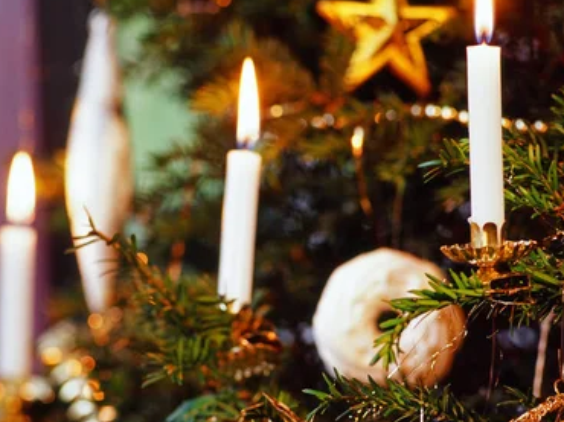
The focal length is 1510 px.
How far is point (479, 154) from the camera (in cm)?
53.1
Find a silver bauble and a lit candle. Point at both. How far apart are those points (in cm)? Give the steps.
Silver bauble: at (366, 311), depth ~ 63.9 cm
Lit candle: at (487, 115), depth ~ 53.2 cm
Gap in the image plane ~ 8.1 cm
Depth gap = 63.9 - 53.2 = 10.7 cm
Distance = sqrt(gap in the image plane**2 + depth gap**2) = sqrt(8.1**2 + 10.7**2) = 13.4 cm
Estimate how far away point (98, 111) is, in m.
0.947
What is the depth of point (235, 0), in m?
0.893
